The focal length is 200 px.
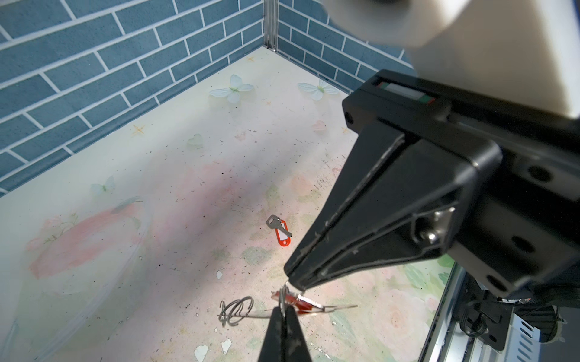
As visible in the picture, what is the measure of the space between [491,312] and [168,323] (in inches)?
19.63

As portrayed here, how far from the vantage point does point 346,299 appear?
1.084 ft

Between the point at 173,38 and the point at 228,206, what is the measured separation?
40.3 centimetres

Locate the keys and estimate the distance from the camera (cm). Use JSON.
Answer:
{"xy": [279, 231], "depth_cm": 37.5}

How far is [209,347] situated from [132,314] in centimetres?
12.8

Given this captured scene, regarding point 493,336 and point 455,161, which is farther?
point 493,336

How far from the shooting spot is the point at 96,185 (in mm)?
399

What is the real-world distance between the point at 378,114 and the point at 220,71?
0.630m

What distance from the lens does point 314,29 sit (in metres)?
0.593

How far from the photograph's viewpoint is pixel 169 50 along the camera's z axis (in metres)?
0.483

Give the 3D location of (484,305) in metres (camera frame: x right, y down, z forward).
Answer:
(0.322, 0.158, 0.321)

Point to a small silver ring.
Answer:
[283, 294]

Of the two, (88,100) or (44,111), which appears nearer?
(44,111)

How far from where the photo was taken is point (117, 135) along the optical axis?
1.504 feet

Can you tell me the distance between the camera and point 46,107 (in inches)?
14.86

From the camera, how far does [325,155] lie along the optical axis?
1.525ft

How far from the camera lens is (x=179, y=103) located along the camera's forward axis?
1.695 feet

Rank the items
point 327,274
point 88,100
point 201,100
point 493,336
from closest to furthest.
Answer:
point 327,274 < point 493,336 < point 88,100 < point 201,100

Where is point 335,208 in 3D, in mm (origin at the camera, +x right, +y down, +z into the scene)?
(23, 4, 86)
